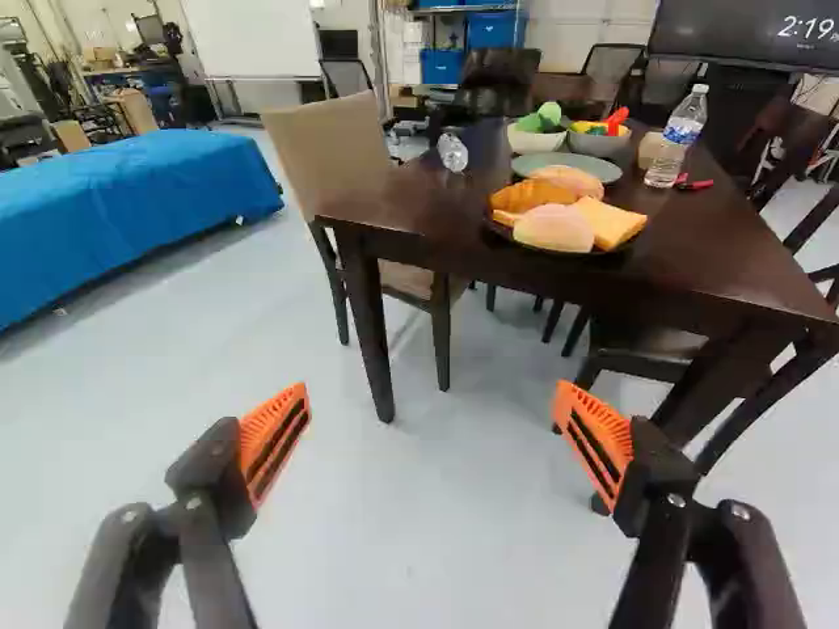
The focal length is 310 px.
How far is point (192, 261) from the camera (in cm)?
179.6
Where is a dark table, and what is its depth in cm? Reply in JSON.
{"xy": [734, 269], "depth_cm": 42.8}
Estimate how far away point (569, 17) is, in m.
3.05
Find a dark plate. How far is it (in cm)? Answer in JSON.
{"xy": [597, 253], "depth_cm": 44.2}
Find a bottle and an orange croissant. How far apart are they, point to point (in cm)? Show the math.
Bottle: at (678, 135), depth ≈ 61.6 cm
Orange croissant: at (523, 197), depth ≈ 50.6 cm
Offset across the image ≈ 38.9 cm
Depth offset = 61.6 − 50.6 = 11.0 cm
Straight-line distance = √(offset across the image² + depth offset²) = √(38.9² + 11.0²) = 40.4 cm
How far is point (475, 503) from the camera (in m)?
0.83
